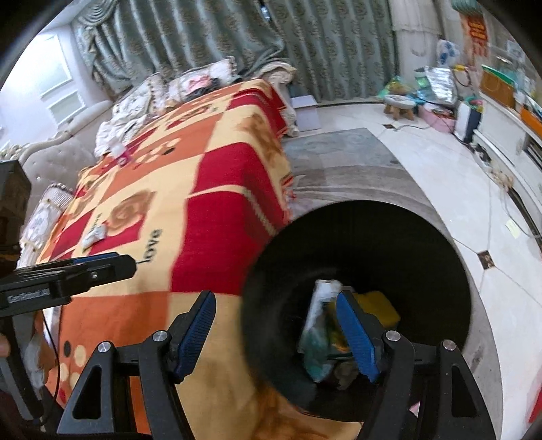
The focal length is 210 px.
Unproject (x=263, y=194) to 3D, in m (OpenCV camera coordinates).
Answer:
(-0.014, -0.068, 0.304)

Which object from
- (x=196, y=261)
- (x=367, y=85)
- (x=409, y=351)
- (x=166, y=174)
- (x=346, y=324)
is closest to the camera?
(x=409, y=351)

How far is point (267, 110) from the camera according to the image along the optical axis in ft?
1.825

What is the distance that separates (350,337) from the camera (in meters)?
0.086

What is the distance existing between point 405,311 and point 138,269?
336 millimetres

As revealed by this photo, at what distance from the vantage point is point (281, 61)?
1.182 meters

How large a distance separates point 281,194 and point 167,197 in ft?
0.843

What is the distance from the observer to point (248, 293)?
173 millimetres

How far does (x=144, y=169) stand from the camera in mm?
392

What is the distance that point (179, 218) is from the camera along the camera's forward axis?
235mm

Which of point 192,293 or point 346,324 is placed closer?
point 346,324

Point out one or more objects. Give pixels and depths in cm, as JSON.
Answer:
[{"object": "small stool", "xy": [400, 103], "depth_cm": 110.9}, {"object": "pale crumpled wrapper", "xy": [318, 308], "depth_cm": 28.3}, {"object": "grey rug", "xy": [339, 162], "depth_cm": 100.3}, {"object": "yellow sponge", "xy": [381, 306], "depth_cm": 25.6}, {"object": "black bin", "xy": [423, 237], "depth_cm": 16.6}]

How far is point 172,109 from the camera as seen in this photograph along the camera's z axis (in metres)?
1.205

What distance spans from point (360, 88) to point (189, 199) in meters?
2.198

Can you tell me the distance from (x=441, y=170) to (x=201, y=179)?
119.1 centimetres

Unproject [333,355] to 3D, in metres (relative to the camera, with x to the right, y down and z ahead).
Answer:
(0.078, 0.148, 0.231)

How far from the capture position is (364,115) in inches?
52.75

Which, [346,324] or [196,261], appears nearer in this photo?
[346,324]
